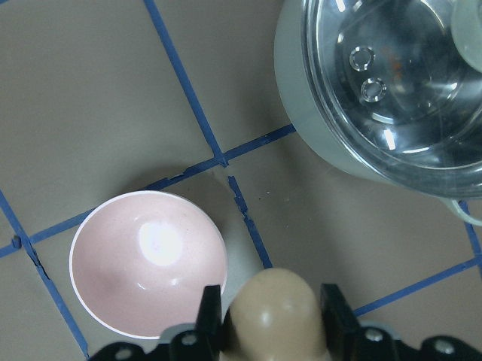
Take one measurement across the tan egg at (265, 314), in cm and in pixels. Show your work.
Physical span ~ 3.9 cm
Edges: (227, 314), (320, 314)
Span in pixels = 320 - 227 = 93 px
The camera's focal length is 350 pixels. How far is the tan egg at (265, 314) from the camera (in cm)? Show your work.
Depth = focal length * physical span / span in pixels = 350 * 3.9 / 93 = 14.7 cm
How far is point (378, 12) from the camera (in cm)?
32.6
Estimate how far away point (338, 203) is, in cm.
40.4
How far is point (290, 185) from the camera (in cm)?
39.7
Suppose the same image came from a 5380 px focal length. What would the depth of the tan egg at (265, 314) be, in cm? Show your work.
Depth = focal length * physical span / span in pixels = 5380 * 3.9 / 93 = 225.6 cm
